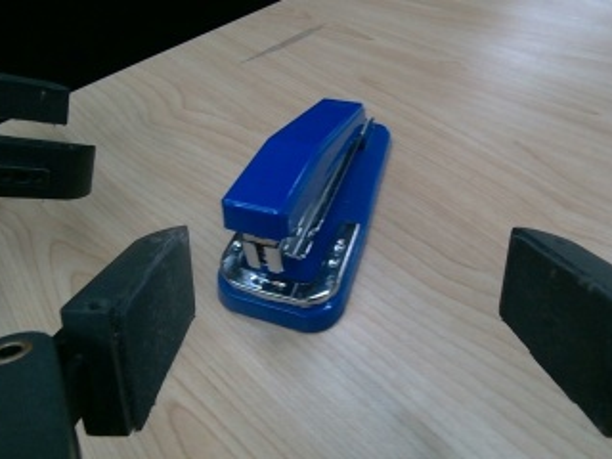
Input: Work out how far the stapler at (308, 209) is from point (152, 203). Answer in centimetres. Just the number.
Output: 11.2
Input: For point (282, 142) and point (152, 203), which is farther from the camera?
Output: point (152, 203)
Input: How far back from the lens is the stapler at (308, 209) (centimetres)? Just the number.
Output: 16.0
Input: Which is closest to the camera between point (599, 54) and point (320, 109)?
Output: point (320, 109)
